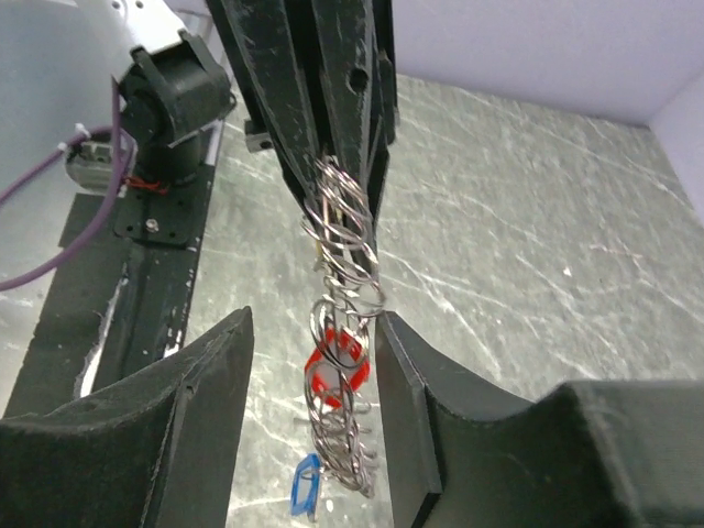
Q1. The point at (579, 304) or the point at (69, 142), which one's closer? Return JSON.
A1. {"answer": "point at (69, 142)"}

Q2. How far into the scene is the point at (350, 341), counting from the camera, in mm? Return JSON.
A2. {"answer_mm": 146}

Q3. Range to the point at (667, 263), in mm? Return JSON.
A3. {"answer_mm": 656}

